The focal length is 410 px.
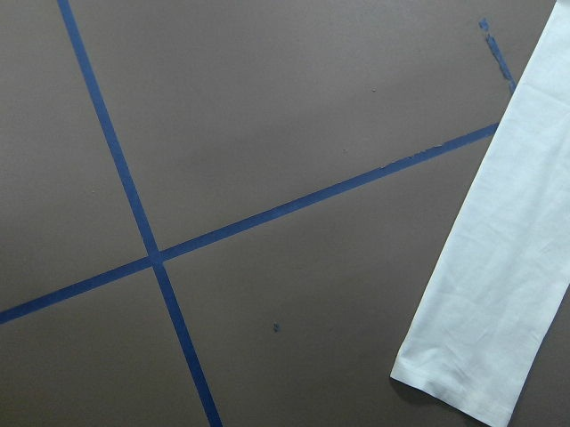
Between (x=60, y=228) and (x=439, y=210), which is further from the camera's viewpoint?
(x=439, y=210)

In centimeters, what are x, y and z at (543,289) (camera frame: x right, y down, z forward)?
(25.3, 7.2, 40.5)

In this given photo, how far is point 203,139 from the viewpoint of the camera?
15.66 inches

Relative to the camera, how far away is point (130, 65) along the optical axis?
1.315ft

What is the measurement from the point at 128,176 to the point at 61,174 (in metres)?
0.061

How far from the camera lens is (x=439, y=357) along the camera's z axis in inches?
15.20

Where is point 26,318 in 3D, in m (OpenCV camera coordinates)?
(-0.227, 0.090, 0.362)

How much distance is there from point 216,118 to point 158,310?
0.615 feet

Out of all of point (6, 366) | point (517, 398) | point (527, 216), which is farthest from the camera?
point (527, 216)

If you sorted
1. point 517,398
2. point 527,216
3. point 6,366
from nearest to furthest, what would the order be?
point 6,366 < point 517,398 < point 527,216

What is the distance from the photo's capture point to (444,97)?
0.426 metres

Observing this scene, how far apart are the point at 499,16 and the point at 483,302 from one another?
0.306 meters

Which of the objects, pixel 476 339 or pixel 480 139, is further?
pixel 480 139

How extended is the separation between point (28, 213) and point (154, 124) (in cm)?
14.0

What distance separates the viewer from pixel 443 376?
15.06 inches

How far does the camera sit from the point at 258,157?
1.312 ft

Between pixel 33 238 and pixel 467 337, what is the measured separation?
1.344 ft

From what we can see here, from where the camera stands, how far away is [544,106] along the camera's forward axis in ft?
1.421

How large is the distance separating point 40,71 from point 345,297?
14.16 inches

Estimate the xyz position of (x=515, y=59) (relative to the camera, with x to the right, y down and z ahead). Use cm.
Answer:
(24.5, -16.7, 43.9)

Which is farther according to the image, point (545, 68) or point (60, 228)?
point (545, 68)

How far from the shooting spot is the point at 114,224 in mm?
379

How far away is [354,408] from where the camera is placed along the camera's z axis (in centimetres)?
37.6
